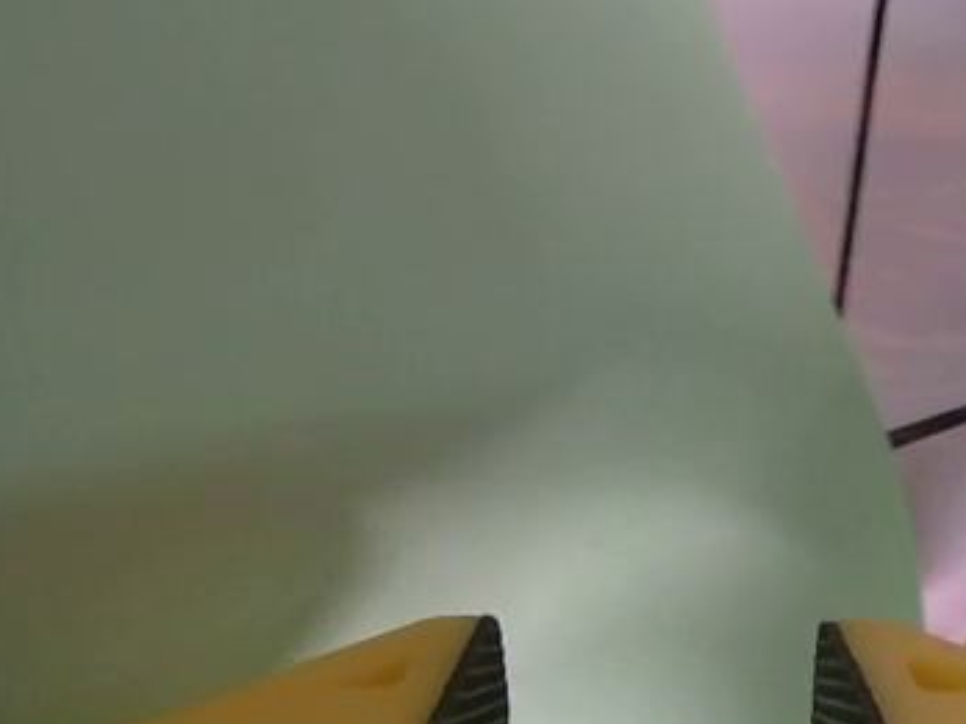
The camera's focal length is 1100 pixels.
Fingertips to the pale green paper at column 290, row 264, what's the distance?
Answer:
About 4.7 centimetres.
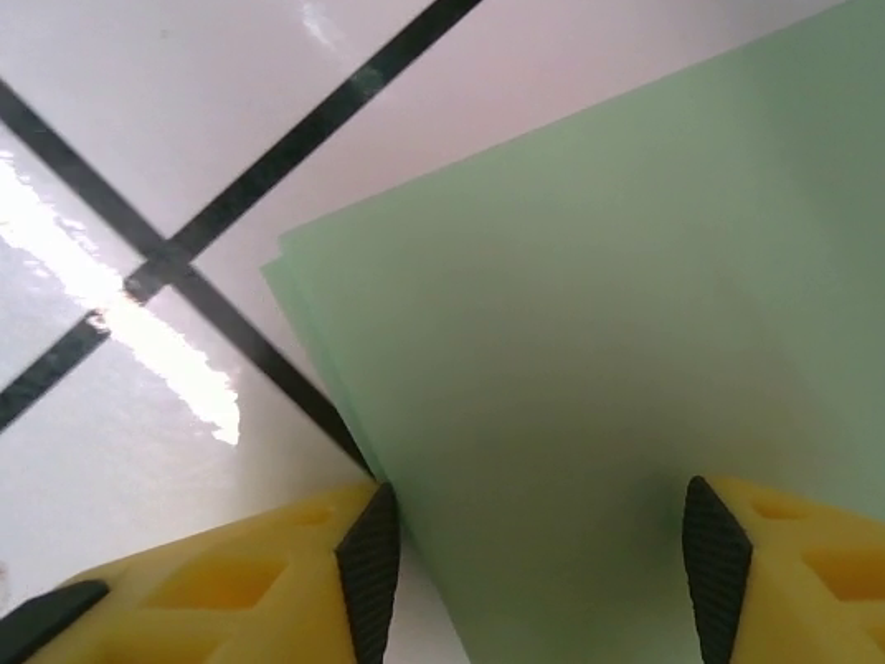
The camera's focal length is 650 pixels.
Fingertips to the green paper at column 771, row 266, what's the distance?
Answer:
About 4.9 centimetres.
